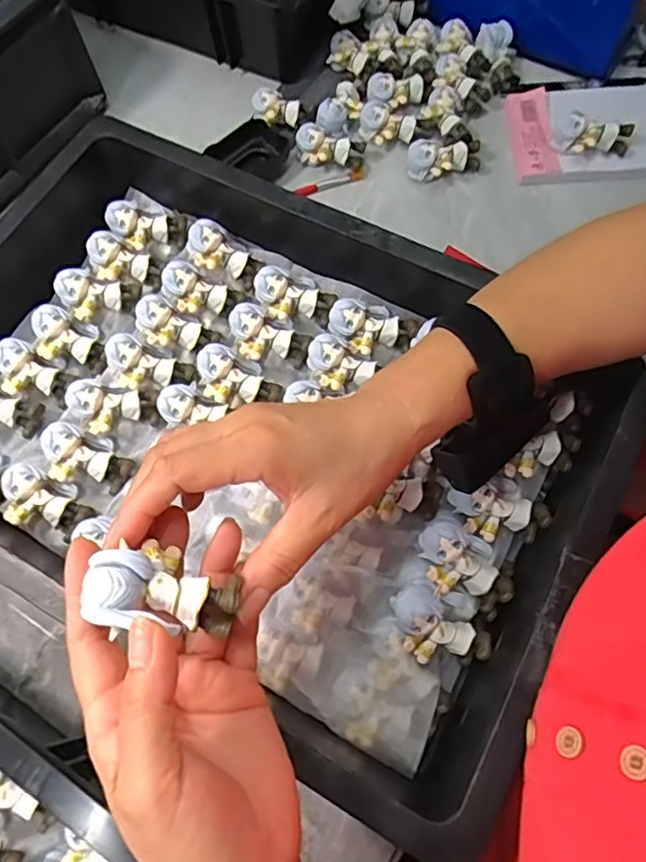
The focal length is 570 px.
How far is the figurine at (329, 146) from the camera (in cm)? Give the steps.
Edge pixels: (295, 136), (362, 161)
Physical size ≈ 6.6 cm
Size in pixels = √((362 - 295)² + (161 - 136)²) = 72 px
Distance from the camera = focal length × physical size / size in pixels = 570 × 6.6 / 72 = 52.2 cm
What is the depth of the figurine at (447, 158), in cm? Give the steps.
Edge pixels: (406, 161), (479, 161)
Physical size ≈ 6.5 cm
Size in pixels = 479 - 406 = 73 px
Distance from the camera = focal length × physical size / size in pixels = 570 × 6.5 / 73 = 50.8 cm
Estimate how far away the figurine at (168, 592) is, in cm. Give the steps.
Edge pixels: (82, 584), (240, 591)
Physical size ≈ 6.5 cm
Size in pixels = √((240 - 82)² + (591 - 584)²) = 158 px
Distance from the camera = focal length × physical size / size in pixels = 570 × 6.5 / 158 = 23.4 cm
